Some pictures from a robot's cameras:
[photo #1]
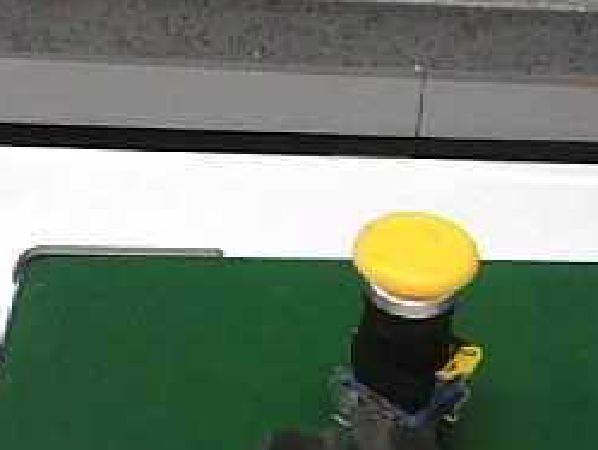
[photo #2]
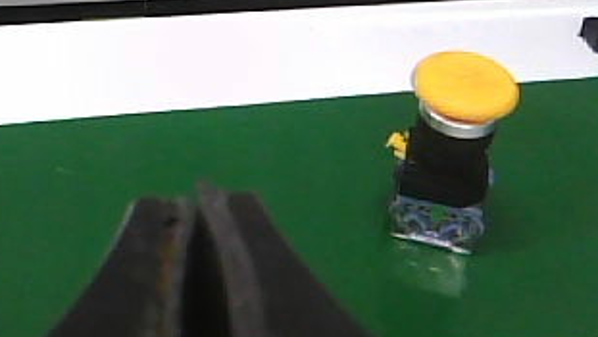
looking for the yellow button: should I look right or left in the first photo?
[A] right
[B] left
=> [A] right
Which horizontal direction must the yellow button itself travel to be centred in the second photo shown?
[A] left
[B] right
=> [A] left
